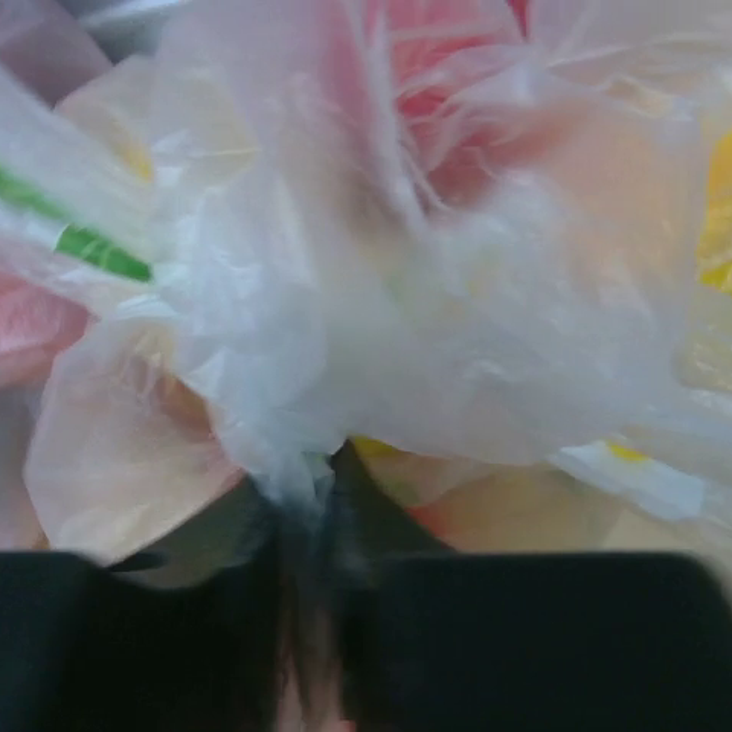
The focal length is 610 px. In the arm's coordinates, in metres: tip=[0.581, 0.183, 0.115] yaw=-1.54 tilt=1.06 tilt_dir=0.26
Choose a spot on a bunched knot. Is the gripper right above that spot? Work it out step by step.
Bunched knot: pixel (298, 476)
Where the gripper would land: (306, 443)
Offset right in the image ~ 0.012 m
Offset up in the image ~ -0.006 m
Image right, in the arm's axes = (cos(yaw), sin(yaw)) = (cos(-1.54), sin(-1.54)) = (0.031, -1.000)
Image up, in the arm's axes = (-sin(yaw), cos(yaw)) = (1.000, 0.031)
Move = offset right * image right + offset up * image up = 0.012 * (0.031, -1.000) + (-0.006) * (1.000, 0.031) = (-0.006, -0.012) m
Goal = tip + move = (0.581, 0.183) + (-0.006, -0.012) = (0.575, 0.171) m
Length of the move = sqrt((-0.006)**2 + (-0.012)**2) = 0.013 m
Lined up (within 0.02 m)? 0.013 < 0.02, so yes
